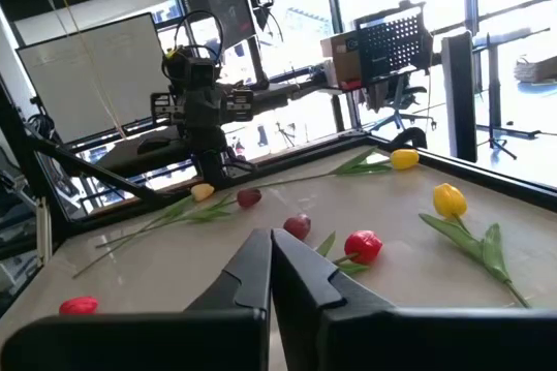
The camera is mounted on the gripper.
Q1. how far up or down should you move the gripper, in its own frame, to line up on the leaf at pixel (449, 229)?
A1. 12.3cm down.

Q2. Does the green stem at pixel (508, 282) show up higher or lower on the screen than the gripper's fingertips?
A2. Lower.

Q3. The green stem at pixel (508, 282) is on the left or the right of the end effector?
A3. Right.

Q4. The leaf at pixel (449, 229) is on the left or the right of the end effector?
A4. Right.

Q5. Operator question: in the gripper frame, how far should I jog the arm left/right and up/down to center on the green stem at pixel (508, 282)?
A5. 22.7cm to the right / 13.0cm down.

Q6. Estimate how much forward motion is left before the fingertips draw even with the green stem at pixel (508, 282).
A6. 15.2cm.

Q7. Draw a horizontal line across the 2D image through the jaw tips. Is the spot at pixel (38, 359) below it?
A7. Yes.

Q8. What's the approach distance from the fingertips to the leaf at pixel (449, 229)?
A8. 23.7cm.

